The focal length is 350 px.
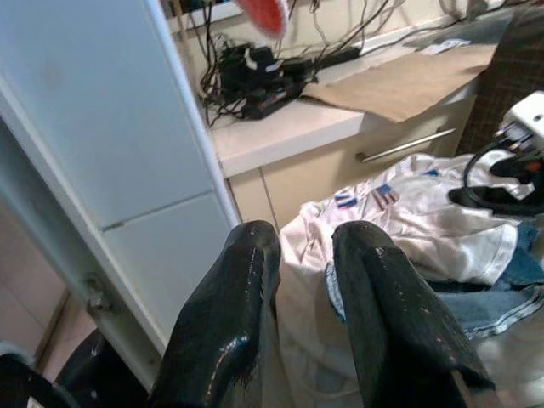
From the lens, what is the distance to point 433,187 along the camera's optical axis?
50.6 cm

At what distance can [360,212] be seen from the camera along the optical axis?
21.31 inches

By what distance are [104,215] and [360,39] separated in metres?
0.925

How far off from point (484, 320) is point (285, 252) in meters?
0.208

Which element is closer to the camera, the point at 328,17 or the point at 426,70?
the point at 426,70

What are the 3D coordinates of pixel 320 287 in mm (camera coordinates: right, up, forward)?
(49, -86, 355)

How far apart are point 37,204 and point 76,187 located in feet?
0.116

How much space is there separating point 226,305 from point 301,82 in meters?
0.784

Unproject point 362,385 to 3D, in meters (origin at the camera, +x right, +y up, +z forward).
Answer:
(0.019, -0.038, 0.072)

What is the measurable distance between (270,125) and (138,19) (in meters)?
0.399

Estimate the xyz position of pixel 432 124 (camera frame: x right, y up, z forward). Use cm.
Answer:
(29.2, 14.7, 62.4)

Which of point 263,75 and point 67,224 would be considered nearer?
point 67,224

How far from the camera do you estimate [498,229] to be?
0.418 m

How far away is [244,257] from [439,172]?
524 mm

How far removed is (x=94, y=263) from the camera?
1.115 feet

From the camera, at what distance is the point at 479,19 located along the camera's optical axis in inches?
36.39

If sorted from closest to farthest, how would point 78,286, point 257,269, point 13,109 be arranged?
point 257,269
point 13,109
point 78,286

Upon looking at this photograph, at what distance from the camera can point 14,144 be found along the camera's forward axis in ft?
0.907

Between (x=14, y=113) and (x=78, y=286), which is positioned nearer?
(x=14, y=113)

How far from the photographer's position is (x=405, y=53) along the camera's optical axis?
83.6 cm

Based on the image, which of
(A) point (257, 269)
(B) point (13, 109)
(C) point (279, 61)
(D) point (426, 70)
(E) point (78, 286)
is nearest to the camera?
(A) point (257, 269)

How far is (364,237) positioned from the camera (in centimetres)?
8.4

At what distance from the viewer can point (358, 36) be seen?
0.984 m
